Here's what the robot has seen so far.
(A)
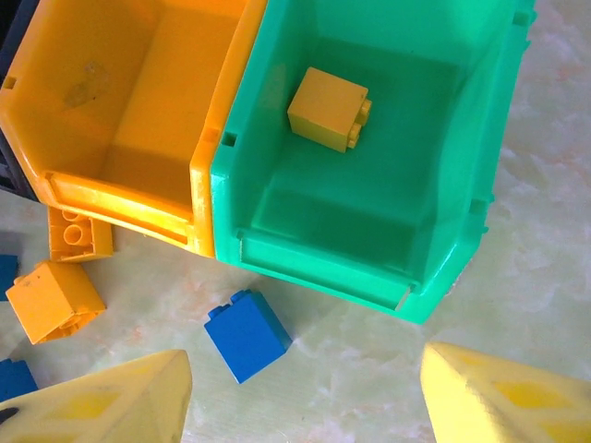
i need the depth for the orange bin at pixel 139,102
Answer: Around 258 mm.
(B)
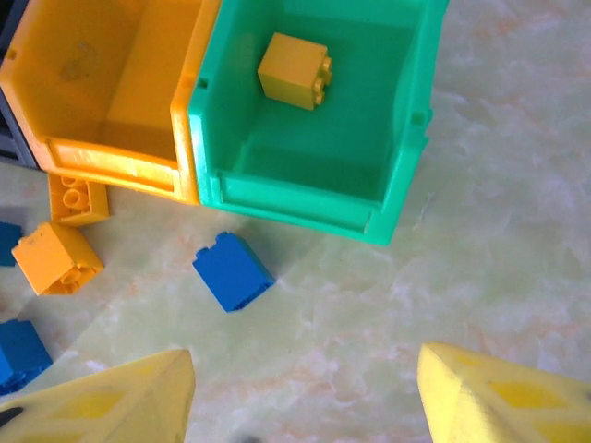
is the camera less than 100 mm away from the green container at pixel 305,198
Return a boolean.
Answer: False
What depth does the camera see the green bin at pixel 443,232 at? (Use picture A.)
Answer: Around 170 mm.
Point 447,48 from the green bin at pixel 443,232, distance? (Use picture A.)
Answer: Around 131 mm.
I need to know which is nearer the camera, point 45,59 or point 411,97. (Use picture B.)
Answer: Point 411,97.
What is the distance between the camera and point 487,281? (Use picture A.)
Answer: Around 218 mm.
